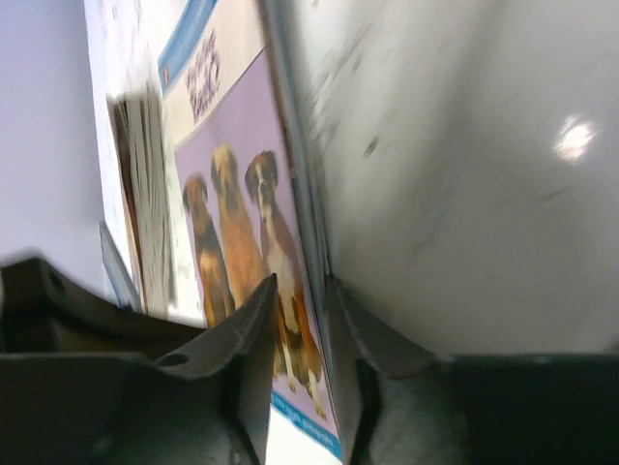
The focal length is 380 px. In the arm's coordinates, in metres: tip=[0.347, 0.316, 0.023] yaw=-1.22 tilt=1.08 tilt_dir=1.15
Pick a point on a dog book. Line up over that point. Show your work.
Dog book: pixel (235, 194)
Where the gripper would land: (319, 281)
Gap right in the picture ~ -0.075 m
Gap up in the picture ~ 0.030 m
Picture right, in the arm's axes = (cos(yaw), sin(yaw)) = (cos(-1.22), sin(-1.22)) = (0.344, -0.939)
Picture up, in the arm's axes = (-sin(yaw), cos(yaw)) = (0.939, 0.344)
Move = gap right * picture right + gap up * picture up = -0.075 * (0.344, -0.939) + 0.030 * (0.939, 0.344) = (0.002, 0.081) m
New position = tip + move = (0.347, 0.316) + (0.002, 0.081) = (0.349, 0.397) m
Distance to move = sqrt(0.002**2 + 0.081**2) = 0.081 m
Lined up to begin with (within 0.02 m)? 0.081 >= 0.02, so no
